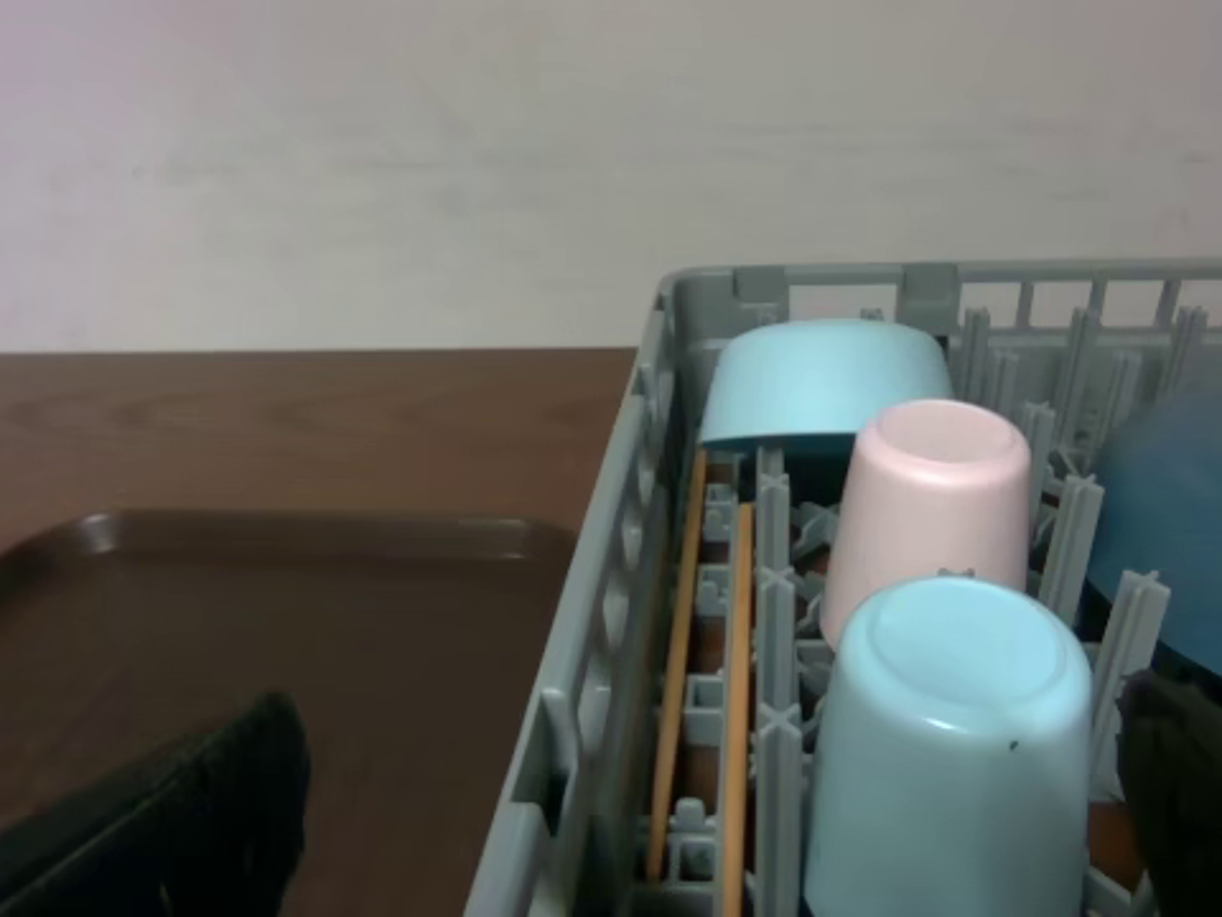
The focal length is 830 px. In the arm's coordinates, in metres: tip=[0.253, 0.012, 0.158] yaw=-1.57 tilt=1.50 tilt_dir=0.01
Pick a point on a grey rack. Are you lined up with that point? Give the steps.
Grey rack: at (589, 640)
Where the gripper would land if it went straight down: below the picture
Gap right in the picture ≈ -0.035 m
Gap up in the picture ≈ 0.104 m
Picture right, in the arm's axes = (cos(yaw), sin(yaw)) = (cos(-1.57), sin(-1.57)) = (0.001, -1.000)
Picture up, in the arm's axes = (-sin(yaw), cos(yaw)) = (1.000, 0.001)
Move = gap right × picture right + gap up × picture up = -0.035 × (0.001, -1.000) + 0.104 × (1.000, 0.001) = (0.104, 0.035) m
Goal = tip + move = (0.253, 0.012) + (0.104, 0.035) = (0.357, 0.047) m
Distance to move = √(0.104² + 0.035²) = 0.110 m
Lined up (within 0.02 m)? 0.110 ≥ 0.02, so no
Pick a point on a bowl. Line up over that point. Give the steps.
Bowl: at (818, 383)
Where the gripper would land if it went straight down: below the picture
Gap right in the picture ≈ 0.042 m
Gap up in the picture ≈ 0.233 m
Picture right, in the arm's axes = (cos(yaw), sin(yaw)) = (cos(-1.57), sin(-1.57)) = (0.001, -1.000)
Picture up, in the arm's axes = (-sin(yaw), cos(yaw)) = (1.000, 0.001)
Move = gap right × picture right + gap up × picture up = 0.042 × (0.001, -1.000) + 0.233 × (1.000, 0.001) = (0.233, -0.042) m
Goal = tip + move = (0.253, 0.012) + (0.233, -0.042) = (0.486, -0.030) m
Distance to move = √(0.233² + (-0.042)²) = 0.237 m
Lined up before moving (within 0.02 m)? 0.237 ≥ 0.02, so no
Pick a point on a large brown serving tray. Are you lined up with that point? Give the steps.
Large brown serving tray: at (197, 612)
Where the gripper would land if it went straight down: below the picture
Gap right in the picture ≈ -0.244 m
Gap up in the picture ≈ 0.228 m
Picture right, in the arm's axes = (cos(yaw), sin(yaw)) = (cos(-1.57), sin(-1.57)) = (0.001, -1.000)
Picture up, in the arm's axes = (-sin(yaw), cos(yaw)) = (1.000, 0.001)
Move = gap right × picture right + gap up × picture up = -0.244 × (0.001, -1.000) + 0.228 × (1.000, 0.001) = (0.228, 0.244) m
Goal = tip + move = (0.253, 0.012) + (0.228, 0.244) = (0.481, 0.256) m
Distance to move = √(0.228² + 0.244²) = 0.334 m
Lined up (within 0.02 m)? 0.334 ≥ 0.02, so no
